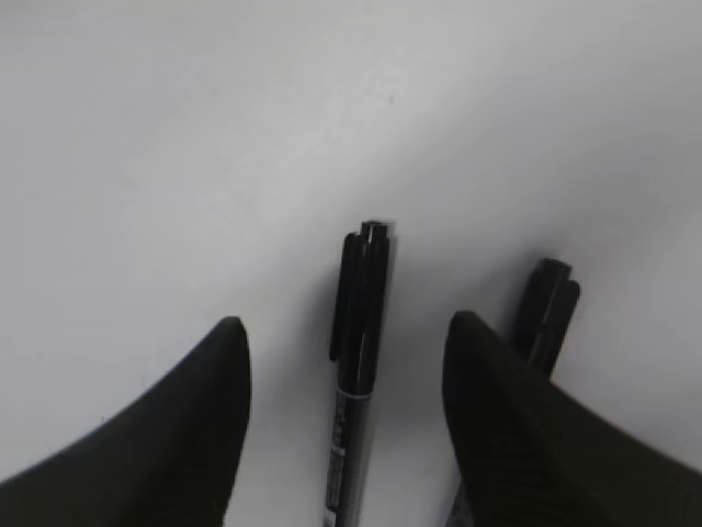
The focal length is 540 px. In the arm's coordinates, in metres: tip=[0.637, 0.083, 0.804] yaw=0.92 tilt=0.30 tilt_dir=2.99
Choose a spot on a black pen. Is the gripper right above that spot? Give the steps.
Black pen: at (366, 249)
Going straight down, the gripper lands at: (362, 314)
Error right in the picture ~ 0.001 m
Error up in the picture ~ 0.018 m
Picture right, in the arm's axes = (cos(yaw), sin(yaw)) = (cos(0.92), sin(0.92)) = (0.606, 0.796)
Picture up, in the arm's axes = (-sin(yaw), cos(yaw)) = (-0.796, 0.606)
Move = error right * picture right + error up * picture up = 0.001 * (0.606, 0.796) + 0.018 * (-0.796, 0.606) = (-0.014, 0.012) m
Target = tip + move = (0.637, 0.083) + (-0.014, 0.012) = (0.623, 0.095) m
Length of the move = sqrt((-0.014)**2 + 0.012**2) = 0.018 m
Lined up (within 0.02 m)? 0.018 < 0.02, so yes
